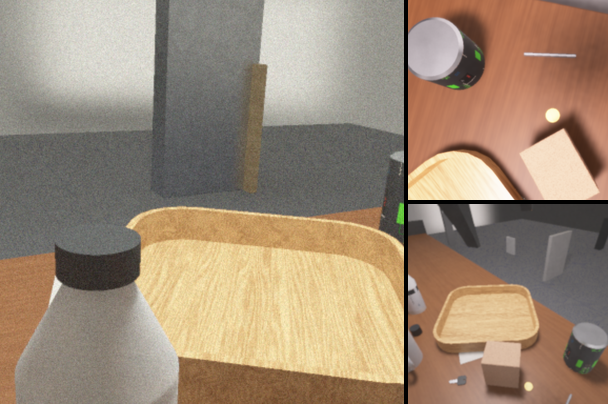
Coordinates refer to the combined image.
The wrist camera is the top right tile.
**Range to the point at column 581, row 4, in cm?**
76.1 cm

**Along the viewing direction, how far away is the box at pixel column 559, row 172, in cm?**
38.7 cm

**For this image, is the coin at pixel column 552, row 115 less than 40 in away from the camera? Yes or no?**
yes

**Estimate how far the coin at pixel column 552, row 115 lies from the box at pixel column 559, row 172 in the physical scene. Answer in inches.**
4.4 in

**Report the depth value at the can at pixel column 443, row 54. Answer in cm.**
40.3 cm

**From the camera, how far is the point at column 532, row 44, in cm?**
49.8 cm

